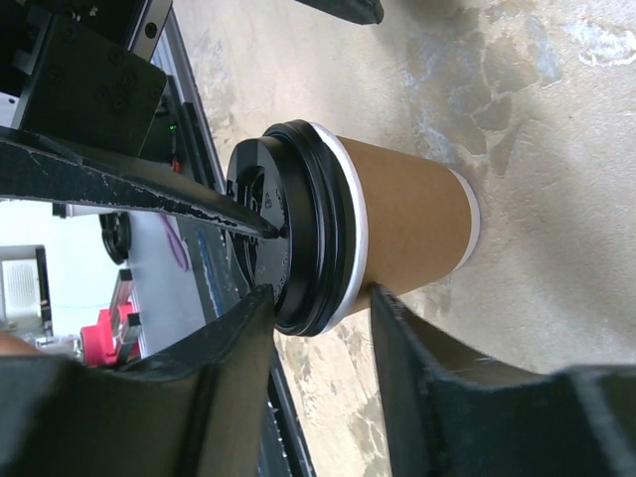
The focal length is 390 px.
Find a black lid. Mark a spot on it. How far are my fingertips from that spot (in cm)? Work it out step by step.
Where the fingertips would meet: pixel (322, 291), depth ≈ 14.9 cm
Black lid: pixel (285, 174), depth ≈ 13.7 cm
Ahead = object depth - fingertip depth = 13.7 - 14.9 = -1.2 cm
Right of the fingertips ≈ -1.3 cm
Down from the fingertips ≈ -4.2 cm
Straight-line distance = sqrt(ahead^2 + right^2 + down^2) = sqrt((-1.2)^2 + (-1.3)^2 + (-4.2)^2) = 4.6 cm
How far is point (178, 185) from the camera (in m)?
0.137
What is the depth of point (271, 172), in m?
0.143
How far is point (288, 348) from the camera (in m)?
0.360
